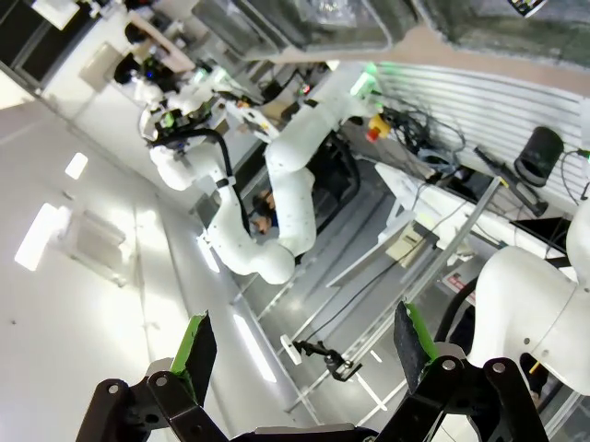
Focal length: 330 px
Query: distance from camera to the point at (159, 348)?
Result: From where the picture was taken, the point at (159, 348) is about 2.3 m away.
Query: distance from camera to the point at (533, 287)?
Result: From where the picture was taken, the point at (533, 287) is about 0.3 m away.
Query: distance from camera to the point at (525, 37)?
Result: From where the picture was taken, the point at (525, 37) is about 0.2 m away.
Query: distance from camera to the point at (83, 77)?
Result: From where the picture was taken, the point at (83, 77) is about 4.5 m away.
